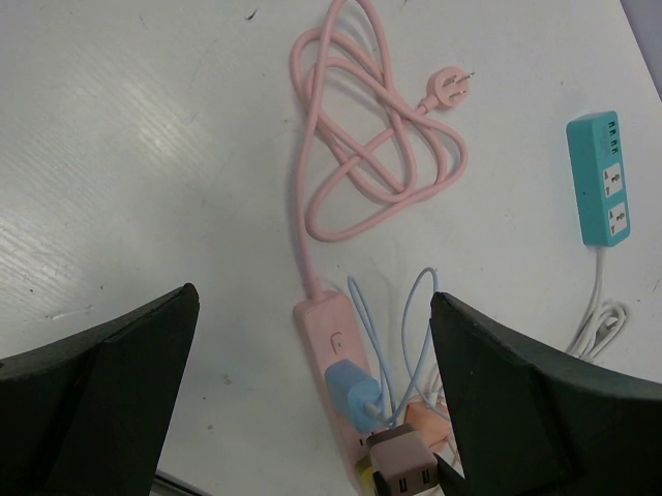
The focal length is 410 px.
[INFO] distance, fingertips to the plug at [449, 83] (inches): 11.6
